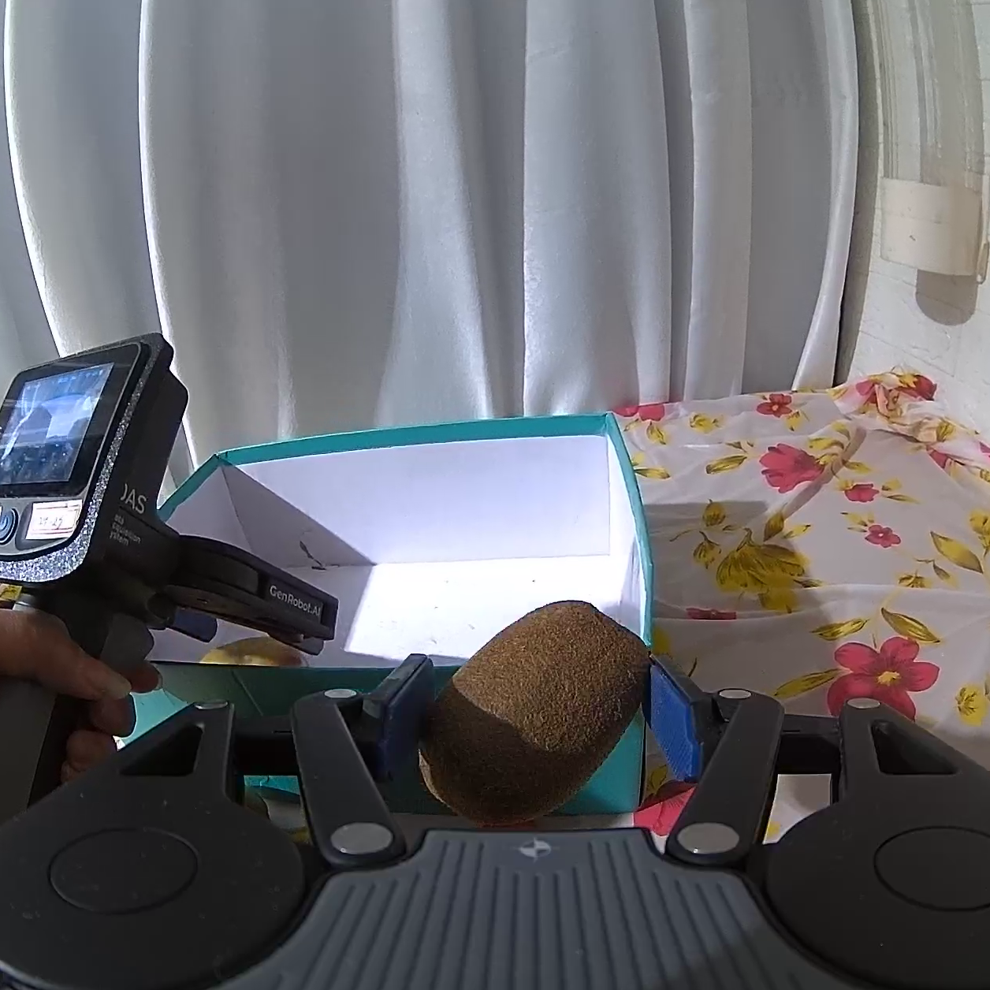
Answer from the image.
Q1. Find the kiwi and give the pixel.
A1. (x=534, y=713)

